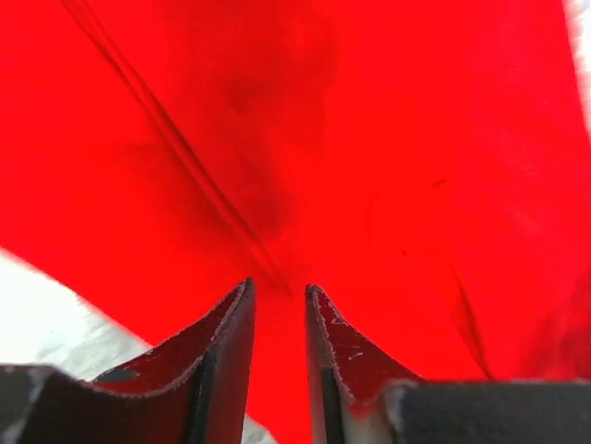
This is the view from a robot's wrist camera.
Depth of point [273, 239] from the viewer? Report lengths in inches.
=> Approximately 8 in.
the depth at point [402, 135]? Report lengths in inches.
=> Roughly 8 in.
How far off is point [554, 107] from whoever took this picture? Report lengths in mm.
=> 240 mm, roughly.
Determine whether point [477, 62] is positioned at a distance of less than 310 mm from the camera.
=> Yes
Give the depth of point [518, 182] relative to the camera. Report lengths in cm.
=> It's roughly 25 cm from the lens.
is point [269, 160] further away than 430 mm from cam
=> No
